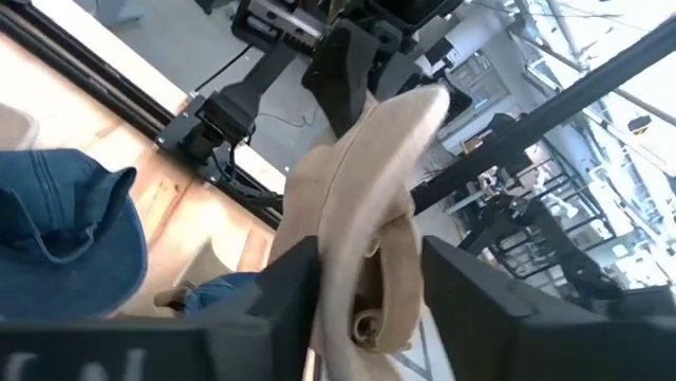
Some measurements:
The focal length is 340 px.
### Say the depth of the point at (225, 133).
Somewhere near 59 centimetres.

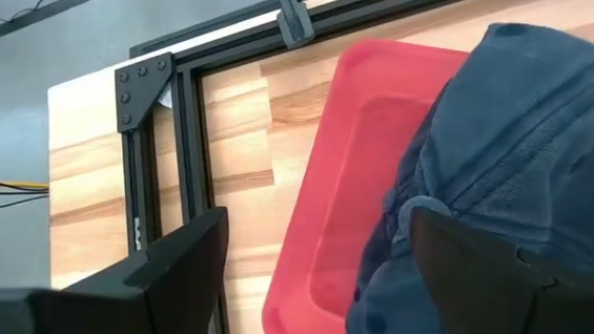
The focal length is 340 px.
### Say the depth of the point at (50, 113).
Somewhere near 35 centimetres.

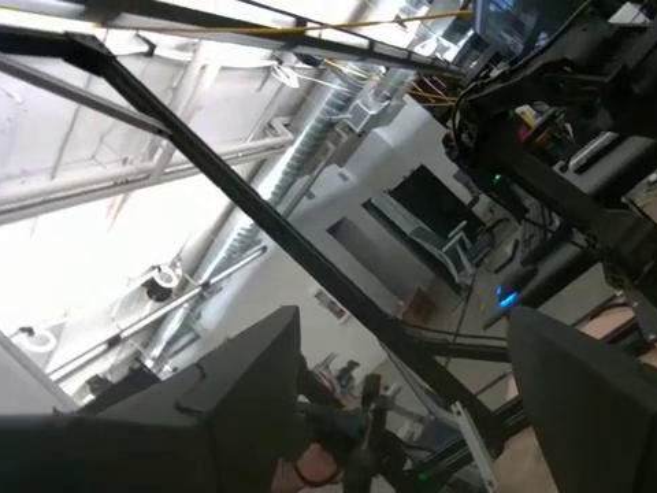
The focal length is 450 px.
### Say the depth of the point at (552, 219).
Somewhere near 116 centimetres.

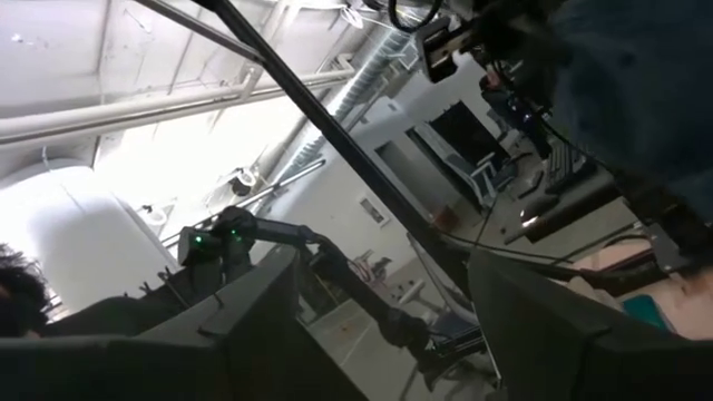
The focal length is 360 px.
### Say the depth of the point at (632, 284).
Somewhere near 62 centimetres.

